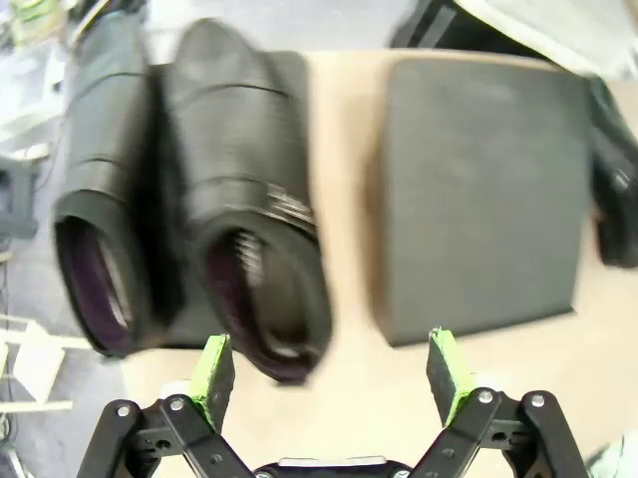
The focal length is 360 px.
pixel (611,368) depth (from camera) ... 373 millimeters
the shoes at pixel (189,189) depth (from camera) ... 208 millimeters
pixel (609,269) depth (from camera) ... 376 millimeters
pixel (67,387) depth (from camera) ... 1253 millimeters
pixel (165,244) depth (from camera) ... 273 millimeters
